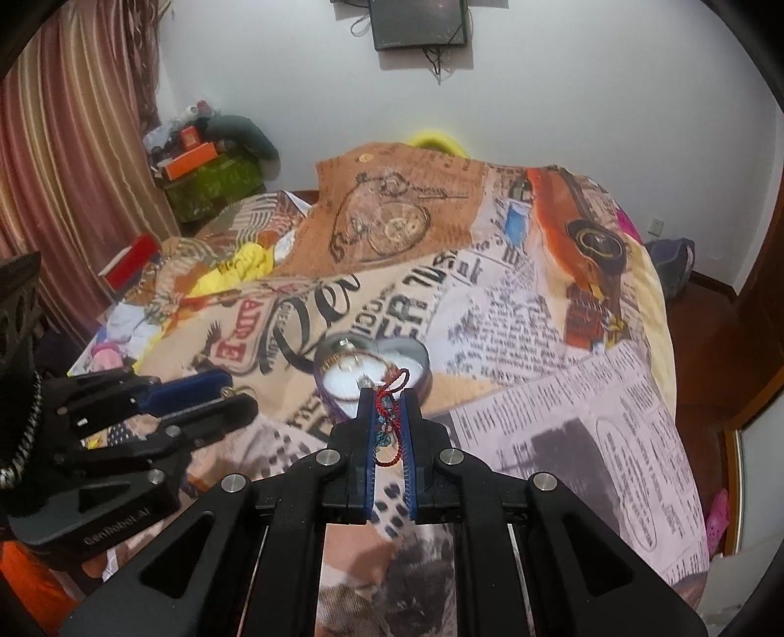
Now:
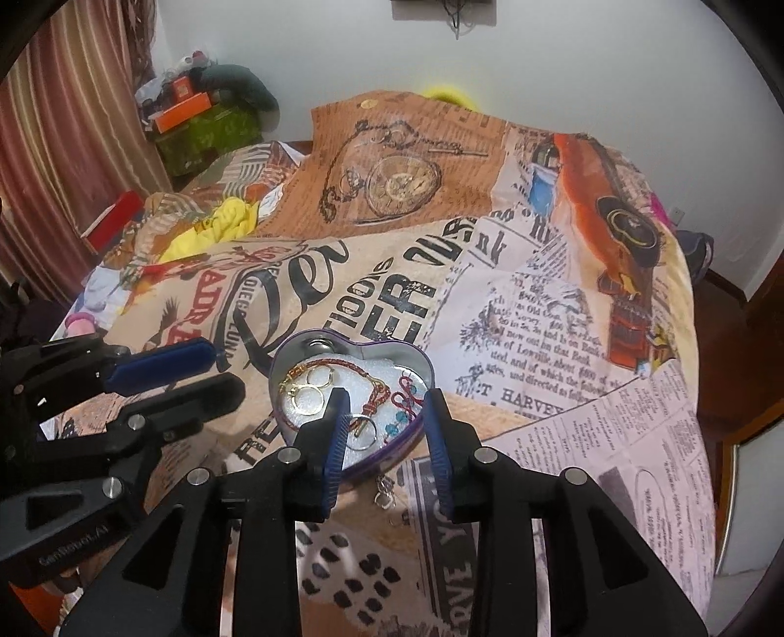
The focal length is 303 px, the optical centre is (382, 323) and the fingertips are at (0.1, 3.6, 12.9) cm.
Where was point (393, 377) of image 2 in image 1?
[400, 361]
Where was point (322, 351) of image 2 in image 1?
[348, 348]
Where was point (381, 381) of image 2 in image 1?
[393, 364]
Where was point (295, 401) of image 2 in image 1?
[332, 380]
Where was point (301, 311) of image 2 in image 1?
[327, 327]
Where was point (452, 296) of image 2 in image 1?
[440, 308]
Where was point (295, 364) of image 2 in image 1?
[330, 356]
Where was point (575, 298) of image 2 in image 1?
[536, 301]
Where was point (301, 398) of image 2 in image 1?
[336, 378]
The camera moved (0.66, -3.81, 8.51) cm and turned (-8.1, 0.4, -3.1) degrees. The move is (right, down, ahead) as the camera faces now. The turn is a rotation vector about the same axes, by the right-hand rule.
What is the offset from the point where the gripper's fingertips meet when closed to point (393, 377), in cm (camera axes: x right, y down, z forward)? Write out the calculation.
Match in image 1: (400, 361)
Lens distortion: small
Without the rotation = (400, 361) rotated by (8.1, -0.4, 3.1) degrees = (397, 319)
Disparity in y = 319 − 377 = -58 px
Pixels from centre = 319 − 323 = -4 px
Depth = (focal length × move down − pixels from centre × move ahead) ÷ disparity = (303 × (-3.81) − (-4) × 8.51) ÷ (-58) = (-1154.43 − (-34.04)) ÷ (-58) = -1120.39 ÷ (-58) = 19.3 cm
Right of the camera = (x − centre x) × depth ÷ focal length = (393 − 382) × 19.3 ÷ 303 = 0.7 cm
Down from the camera = (y − centre y) × depth ÷ focal length = (377 − 323) × 19.3 ÷ 303 = 3.4 cm
From the fingertips = (right, down, depth) − fingertips = (0.7, 3.4, 19.3) − (0.1, 3.6, 12.9) = (0.6, -0.2, 6.4) cm
Between the fingers? no
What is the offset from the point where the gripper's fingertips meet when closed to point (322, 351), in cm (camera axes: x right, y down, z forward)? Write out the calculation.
Match in image 1: (348, 348)
Lens distortion: small
Without the rotation = (348, 348) rotated by (8.1, -0.4, 3.1) degrees = (346, 303)
Disparity in y = 303 − 351 = -48 px
Pixels from centre = 303 − 323 = -20 px
Depth = (focal length × move down − pixels from centre × move ahead) ÷ disparity = (303 × (-3.81) − (-20) × 8.51) ÷ (-48) = (-1154.43 − (-170.2)) ÷ (-48) = -984.23 ÷ (-48) = 20.5 cm
Right of the camera = (x − centre x) × depth ÷ focal length = (322 − 382) × 20.5 ÷ 303 = -4.1 cm
Down from the camera = (y − centre y) × depth ÷ focal length = (351 − 323) × 20.5 ÷ 303 = 1.9 cm
From the fingertips = (right, down, depth) − fingertips = (-4.1, 1.9, 20.5) − (0.1, 3.6, 12.9) = (-4.2, -1.7, 7.6) cm
Between the fingers? no
